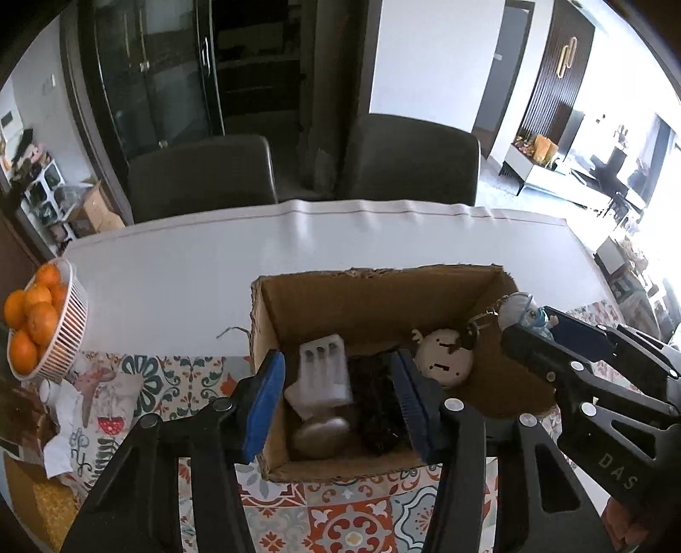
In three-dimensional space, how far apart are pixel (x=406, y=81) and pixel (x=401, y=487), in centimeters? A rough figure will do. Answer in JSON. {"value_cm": 138}
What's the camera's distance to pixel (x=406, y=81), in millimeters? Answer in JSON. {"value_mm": 893}
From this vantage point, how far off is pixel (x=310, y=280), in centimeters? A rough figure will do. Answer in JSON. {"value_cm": 20}
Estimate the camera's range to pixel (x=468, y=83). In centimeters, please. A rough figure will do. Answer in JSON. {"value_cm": 87}
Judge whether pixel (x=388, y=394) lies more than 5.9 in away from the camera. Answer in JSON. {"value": true}
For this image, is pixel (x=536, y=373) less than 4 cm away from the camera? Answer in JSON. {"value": false}
